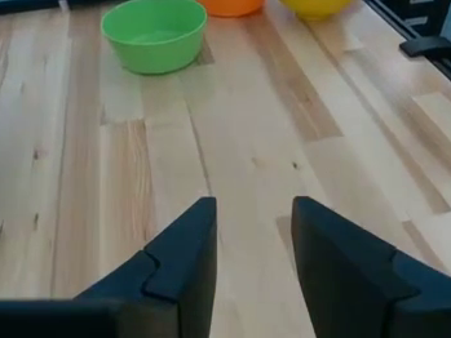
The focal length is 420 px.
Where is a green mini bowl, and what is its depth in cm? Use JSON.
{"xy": [154, 25], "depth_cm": 52.8}
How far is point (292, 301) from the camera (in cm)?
27.0
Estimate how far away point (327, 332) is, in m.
0.08
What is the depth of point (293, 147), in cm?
37.4
